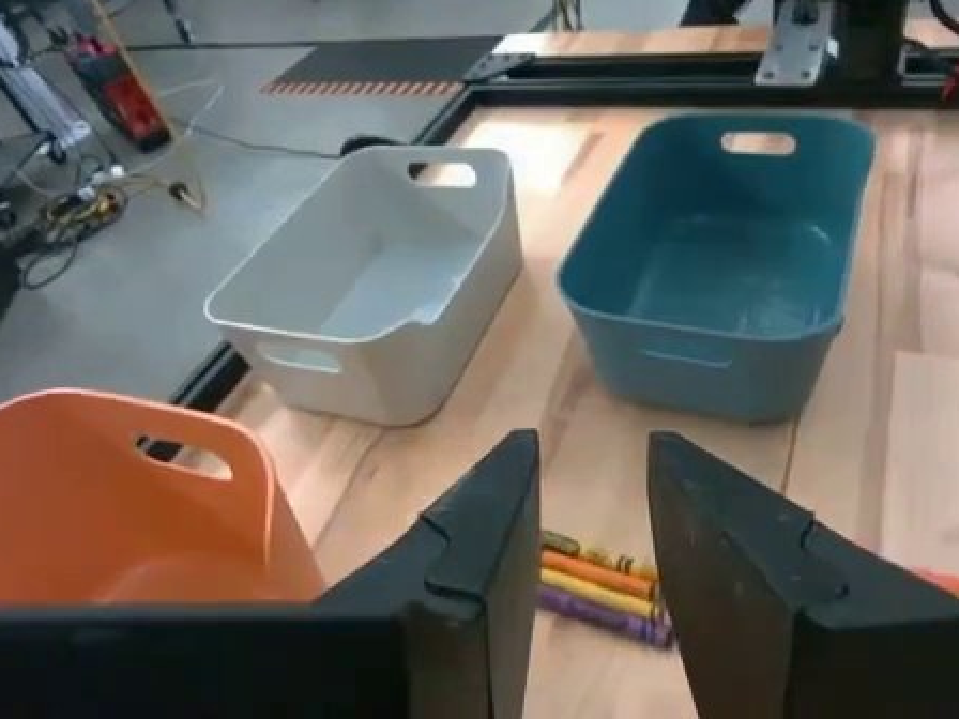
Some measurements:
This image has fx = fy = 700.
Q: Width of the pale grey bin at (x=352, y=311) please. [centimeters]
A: 21.5
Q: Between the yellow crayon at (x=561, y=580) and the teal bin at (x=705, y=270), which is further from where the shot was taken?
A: teal bin
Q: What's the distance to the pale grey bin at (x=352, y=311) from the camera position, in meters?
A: 0.506
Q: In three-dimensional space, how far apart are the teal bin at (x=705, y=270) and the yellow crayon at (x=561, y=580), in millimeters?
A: 234
